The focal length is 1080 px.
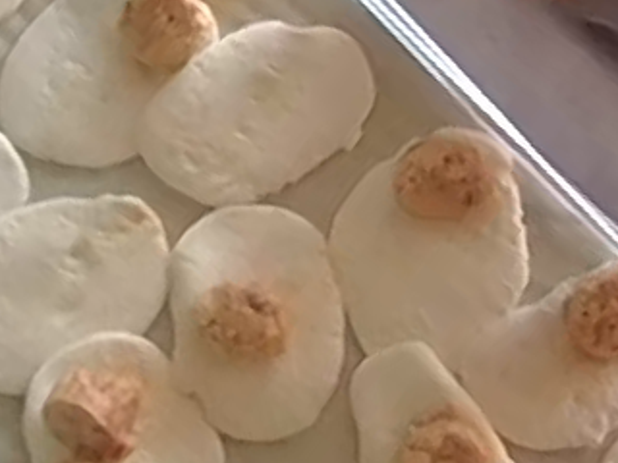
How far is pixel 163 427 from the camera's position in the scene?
1.628ft

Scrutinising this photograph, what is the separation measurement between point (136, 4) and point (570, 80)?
0.303 meters

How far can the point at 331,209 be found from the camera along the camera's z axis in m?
0.519

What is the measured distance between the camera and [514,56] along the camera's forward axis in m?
0.696

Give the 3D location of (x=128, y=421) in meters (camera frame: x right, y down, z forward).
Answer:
(-0.078, 0.082, 0.472)

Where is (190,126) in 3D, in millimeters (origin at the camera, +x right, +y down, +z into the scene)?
(-57, -51, 521)

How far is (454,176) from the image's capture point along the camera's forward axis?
0.489 m

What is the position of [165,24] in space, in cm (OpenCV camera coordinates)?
(-6.9, -10.0, 51.9)

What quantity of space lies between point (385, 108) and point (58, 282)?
178 millimetres

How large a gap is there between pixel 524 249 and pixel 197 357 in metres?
0.160

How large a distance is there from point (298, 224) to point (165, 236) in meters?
0.064

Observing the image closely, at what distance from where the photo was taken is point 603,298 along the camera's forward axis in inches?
18.84

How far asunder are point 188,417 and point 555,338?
0.172 meters

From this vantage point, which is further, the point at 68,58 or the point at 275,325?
the point at 68,58

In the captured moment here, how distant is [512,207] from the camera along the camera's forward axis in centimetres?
51.0

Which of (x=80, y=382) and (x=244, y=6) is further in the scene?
(x=244, y=6)

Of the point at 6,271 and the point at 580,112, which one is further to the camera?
the point at 580,112

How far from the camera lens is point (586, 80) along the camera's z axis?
2.255ft

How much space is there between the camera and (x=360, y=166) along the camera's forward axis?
1.716 ft

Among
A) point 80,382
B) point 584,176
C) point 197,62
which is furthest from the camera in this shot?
point 584,176

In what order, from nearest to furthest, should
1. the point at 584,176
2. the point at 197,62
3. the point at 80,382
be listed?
the point at 80,382
the point at 197,62
the point at 584,176

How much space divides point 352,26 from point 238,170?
0.325ft

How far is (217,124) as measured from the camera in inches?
20.55
